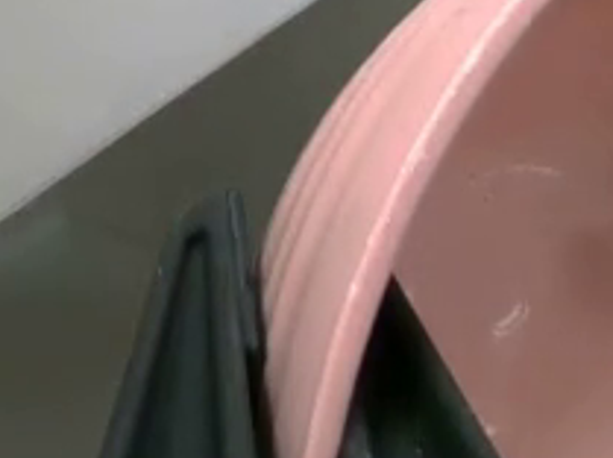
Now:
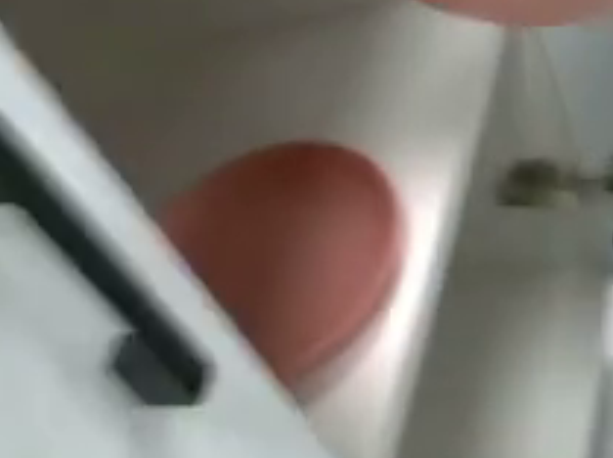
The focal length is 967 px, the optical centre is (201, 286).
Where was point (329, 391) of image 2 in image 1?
out of view
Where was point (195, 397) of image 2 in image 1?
out of view
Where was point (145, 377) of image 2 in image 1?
out of view
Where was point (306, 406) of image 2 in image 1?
out of view
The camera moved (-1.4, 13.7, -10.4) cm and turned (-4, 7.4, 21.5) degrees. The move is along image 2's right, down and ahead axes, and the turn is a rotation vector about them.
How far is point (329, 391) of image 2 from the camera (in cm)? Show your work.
Same point in image 1: out of view, so can't triangulate
Depth by eye ≈ 46.3 cm
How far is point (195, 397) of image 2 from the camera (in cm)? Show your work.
Same point in image 1: out of view, so can't triangulate
Depth by eye ≈ 26.4 cm
